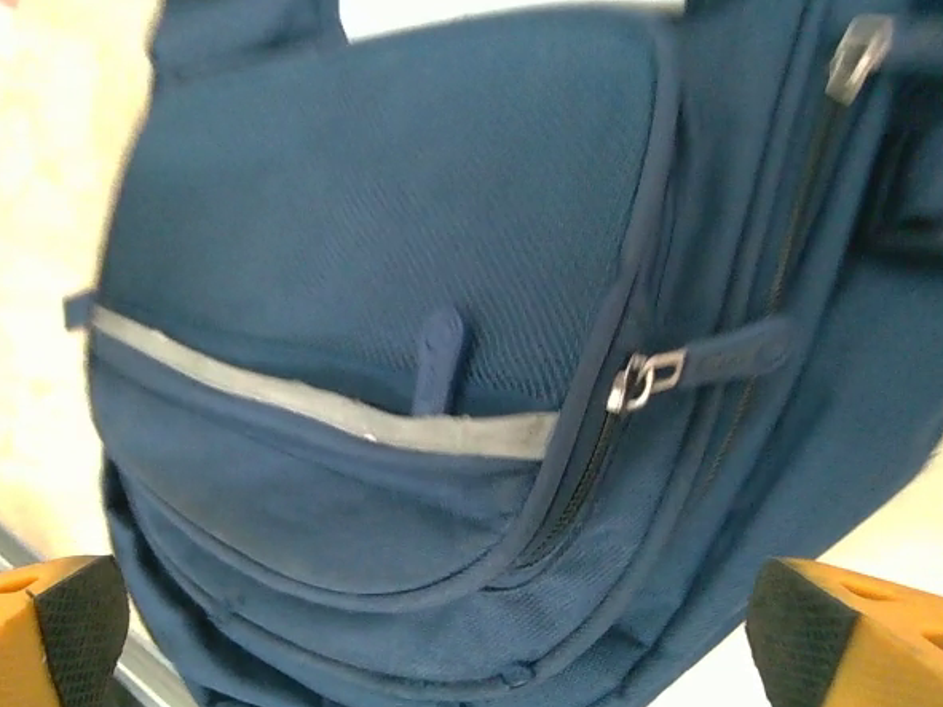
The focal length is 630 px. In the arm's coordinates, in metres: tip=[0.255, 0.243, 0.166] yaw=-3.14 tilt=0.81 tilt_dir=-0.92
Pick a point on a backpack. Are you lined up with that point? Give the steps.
Backpack: at (514, 324)
Where the gripper would land, going straight down: (580, 540)
Gap right in the picture ~ -0.010 m
Gap up in the picture ~ 0.050 m
Picture right, in the arm's axes = (cos(yaw), sin(yaw)) = (cos(-3.14), sin(-3.14)) = (-1.000, -0.002)
Picture up, in the arm's axes = (-sin(yaw), cos(yaw)) = (0.002, -1.000)
Move = gap right * picture right + gap up * picture up = -0.010 * (-1.000, -0.002) + 0.050 * (0.002, -1.000) = (0.010, -0.050) m
Goal = tip + move = (0.255, 0.243) + (0.010, -0.050) = (0.265, 0.193) m
Distance to move = sqrt(0.010**2 + (-0.050)**2) = 0.051 m
Lined up (within 0.02 m)? 0.051 >= 0.02, so no
